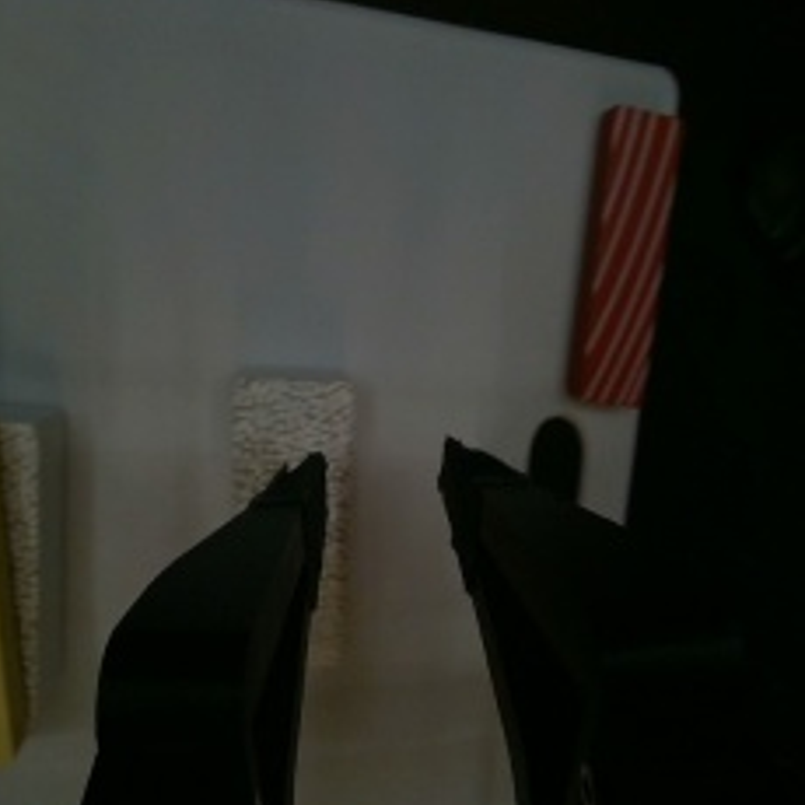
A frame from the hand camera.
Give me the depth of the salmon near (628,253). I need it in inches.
8.1
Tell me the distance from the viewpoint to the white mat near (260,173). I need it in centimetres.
18.9
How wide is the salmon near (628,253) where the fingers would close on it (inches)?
1.2
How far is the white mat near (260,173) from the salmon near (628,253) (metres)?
0.138
